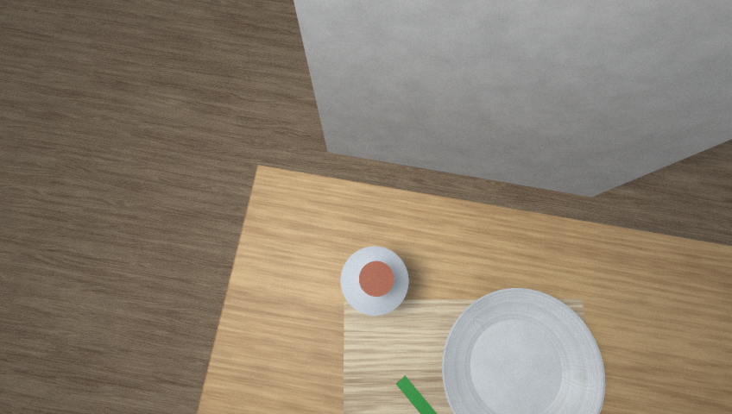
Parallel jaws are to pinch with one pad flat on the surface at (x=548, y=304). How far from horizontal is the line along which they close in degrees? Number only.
57
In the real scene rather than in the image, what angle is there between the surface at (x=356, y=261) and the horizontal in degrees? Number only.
54
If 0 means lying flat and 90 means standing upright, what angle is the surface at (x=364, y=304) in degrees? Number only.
54
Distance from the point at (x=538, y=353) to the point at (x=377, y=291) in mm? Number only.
243
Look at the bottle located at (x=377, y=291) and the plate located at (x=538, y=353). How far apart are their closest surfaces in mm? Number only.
69
